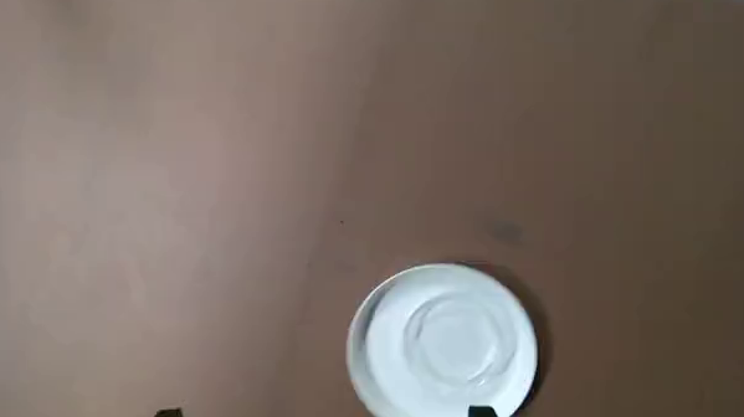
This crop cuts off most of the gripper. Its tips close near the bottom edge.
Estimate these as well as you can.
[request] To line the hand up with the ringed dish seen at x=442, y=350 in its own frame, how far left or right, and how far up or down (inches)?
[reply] right 3.7, down 3.7
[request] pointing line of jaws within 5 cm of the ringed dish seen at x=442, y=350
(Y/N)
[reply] N
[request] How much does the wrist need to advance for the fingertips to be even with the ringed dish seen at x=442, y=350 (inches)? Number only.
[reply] 12.9
